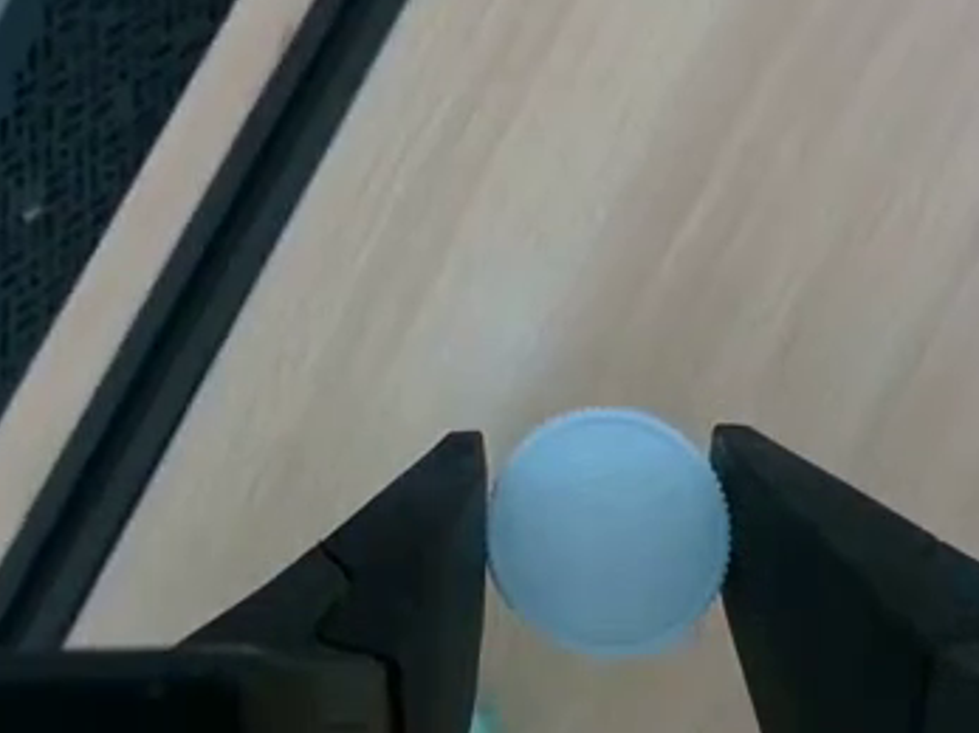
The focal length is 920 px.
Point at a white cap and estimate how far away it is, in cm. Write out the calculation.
Position in the image: (607, 534)
Endpoints: (607, 410), (607, 655)
Apparent size = 655 - 410 = 245 px
Physical size ≈ 2.6 cm
Depth = focal length · physical size / apparent size = 920 · 2.6 / 245 = 9.8 cm
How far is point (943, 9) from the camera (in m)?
0.16
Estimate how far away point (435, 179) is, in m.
0.17
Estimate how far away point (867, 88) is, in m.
0.16
